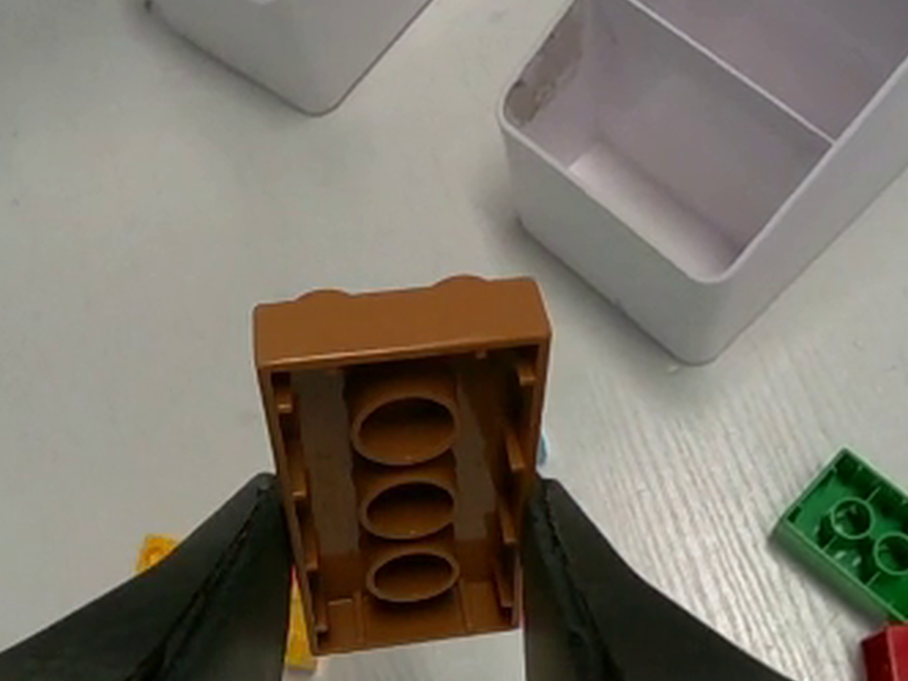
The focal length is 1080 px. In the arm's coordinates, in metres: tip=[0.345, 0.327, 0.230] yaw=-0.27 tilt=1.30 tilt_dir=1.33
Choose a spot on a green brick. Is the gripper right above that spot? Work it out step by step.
Green brick: at (857, 534)
Where the gripper would land: (409, 504)
Offset right in the picture ~ 0.107 m
Offset up in the picture ~ 0.044 m (measured in the arm's xy plane; from this camera angle, the point appears below the landing spot)
Picture right, in the arm's axes = (cos(yaw), sin(yaw)) = (cos(-0.27), sin(-0.27)) = (0.964, -0.267)
Picture up, in the arm's axes = (-sin(yaw), cos(yaw)) = (0.267, 0.964)
Move = offset right * picture right + offset up * picture up = 0.107 * (0.964, -0.267) + 0.044 * (0.267, 0.964) = (0.115, 0.014) m
New position = tip + move = (0.345, 0.327) + (0.115, 0.014) = (0.460, 0.341) m
Length of the move = sqrt(0.115**2 + 0.014**2) = 0.116 m
Lined up (within 0.02 m)? 0.116 >= 0.02, so no
